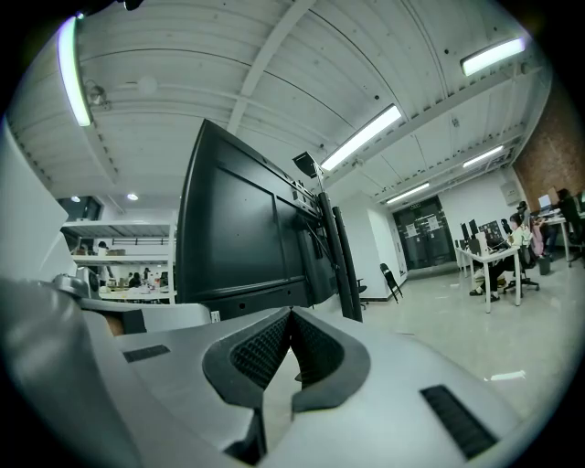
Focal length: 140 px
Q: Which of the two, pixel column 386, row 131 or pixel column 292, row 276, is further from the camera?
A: pixel column 386, row 131
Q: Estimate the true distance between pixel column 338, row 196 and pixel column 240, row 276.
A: 3680 millimetres
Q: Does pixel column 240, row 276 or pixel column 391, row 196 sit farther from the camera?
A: pixel column 391, row 196
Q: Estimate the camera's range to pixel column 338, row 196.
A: 3487 millimetres
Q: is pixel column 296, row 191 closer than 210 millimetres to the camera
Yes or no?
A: no
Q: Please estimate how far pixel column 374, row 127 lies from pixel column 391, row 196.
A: 2948 millimetres
